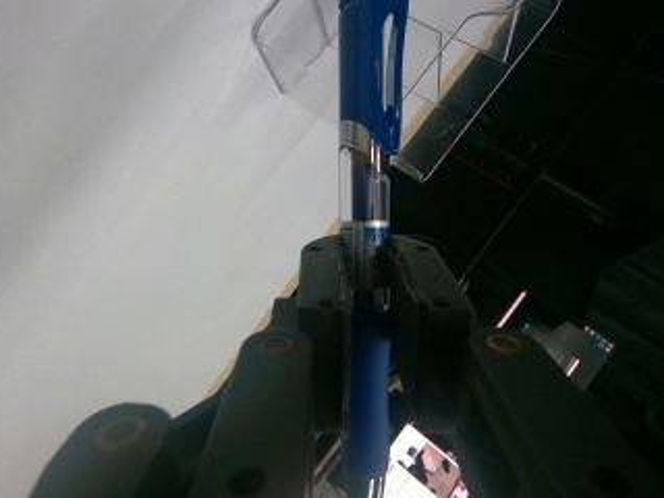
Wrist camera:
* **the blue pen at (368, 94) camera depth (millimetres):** 84
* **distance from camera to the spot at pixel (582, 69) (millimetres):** 1620
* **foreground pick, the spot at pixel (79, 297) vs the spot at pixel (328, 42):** spot at pixel (79, 297)
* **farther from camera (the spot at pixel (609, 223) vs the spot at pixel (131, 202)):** spot at pixel (609, 223)
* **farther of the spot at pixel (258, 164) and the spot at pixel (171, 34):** spot at pixel (258, 164)
